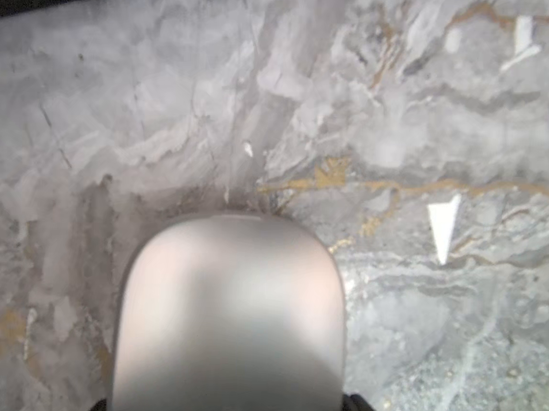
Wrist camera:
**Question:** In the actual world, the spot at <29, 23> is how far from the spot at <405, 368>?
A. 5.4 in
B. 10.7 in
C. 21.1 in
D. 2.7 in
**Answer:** A

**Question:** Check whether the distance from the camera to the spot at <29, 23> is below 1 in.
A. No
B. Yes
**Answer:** A

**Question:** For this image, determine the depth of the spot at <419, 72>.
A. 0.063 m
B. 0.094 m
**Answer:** B

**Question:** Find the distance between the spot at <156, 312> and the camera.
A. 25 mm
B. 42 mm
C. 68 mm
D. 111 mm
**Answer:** C

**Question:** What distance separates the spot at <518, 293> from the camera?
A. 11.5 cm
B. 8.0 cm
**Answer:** A

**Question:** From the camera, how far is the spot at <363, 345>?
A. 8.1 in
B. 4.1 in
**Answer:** B

